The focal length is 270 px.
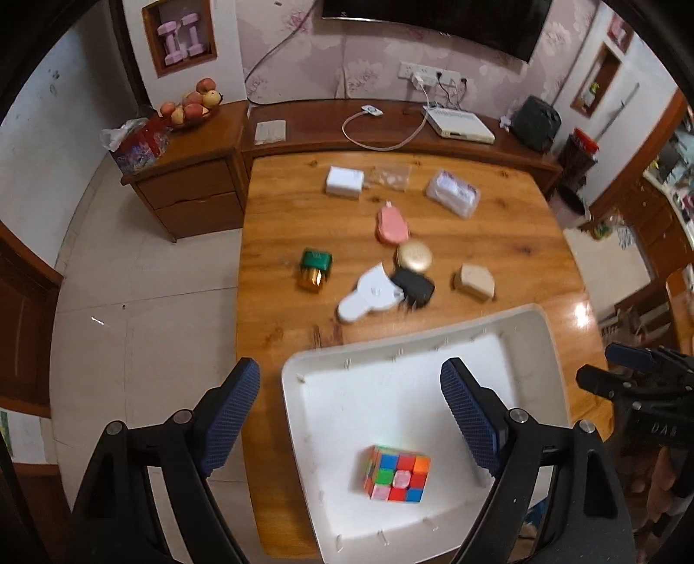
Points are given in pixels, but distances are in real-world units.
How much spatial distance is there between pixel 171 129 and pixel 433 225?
1034mm

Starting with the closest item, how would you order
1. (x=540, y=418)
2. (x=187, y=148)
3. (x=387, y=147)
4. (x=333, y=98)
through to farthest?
(x=540, y=418) → (x=187, y=148) → (x=387, y=147) → (x=333, y=98)

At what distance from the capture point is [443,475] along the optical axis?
259mm

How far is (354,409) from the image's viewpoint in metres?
0.289

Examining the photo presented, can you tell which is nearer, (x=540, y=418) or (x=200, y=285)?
(x=540, y=418)

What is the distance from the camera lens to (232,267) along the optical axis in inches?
41.96

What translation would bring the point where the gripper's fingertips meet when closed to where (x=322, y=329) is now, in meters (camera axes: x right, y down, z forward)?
(-0.032, 0.014, 0.197)

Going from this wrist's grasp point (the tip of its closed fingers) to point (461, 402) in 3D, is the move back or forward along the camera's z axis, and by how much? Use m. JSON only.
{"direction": "back", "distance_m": 0.043}

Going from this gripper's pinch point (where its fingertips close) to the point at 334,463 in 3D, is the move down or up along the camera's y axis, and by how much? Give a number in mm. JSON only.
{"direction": "down", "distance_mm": 166}

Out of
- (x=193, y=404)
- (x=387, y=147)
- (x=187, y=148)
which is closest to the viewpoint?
(x=187, y=148)

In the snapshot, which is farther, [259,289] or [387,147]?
[387,147]

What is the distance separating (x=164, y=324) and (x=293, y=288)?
3.069ft

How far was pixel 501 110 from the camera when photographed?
3.729ft

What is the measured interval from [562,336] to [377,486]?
39.1 centimetres

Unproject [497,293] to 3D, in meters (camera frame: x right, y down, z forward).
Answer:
(0.234, 0.005, 0.370)

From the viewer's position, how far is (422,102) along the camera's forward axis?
3.691 ft

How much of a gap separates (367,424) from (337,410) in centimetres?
3.9

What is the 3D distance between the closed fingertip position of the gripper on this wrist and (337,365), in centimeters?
17.4

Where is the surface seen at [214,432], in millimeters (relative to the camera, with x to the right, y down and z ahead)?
(-42, 45, 68)

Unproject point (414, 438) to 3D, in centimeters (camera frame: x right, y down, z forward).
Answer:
(8.0, 17.9, 27.9)

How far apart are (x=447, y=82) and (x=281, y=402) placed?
1512mm

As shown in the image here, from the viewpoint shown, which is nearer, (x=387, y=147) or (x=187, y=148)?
(x=187, y=148)

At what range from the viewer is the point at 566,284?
39.5 cm

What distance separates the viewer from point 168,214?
92.9cm

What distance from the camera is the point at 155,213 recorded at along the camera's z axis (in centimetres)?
89.1

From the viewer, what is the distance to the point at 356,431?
27.9 cm

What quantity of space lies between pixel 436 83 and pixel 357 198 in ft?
3.819
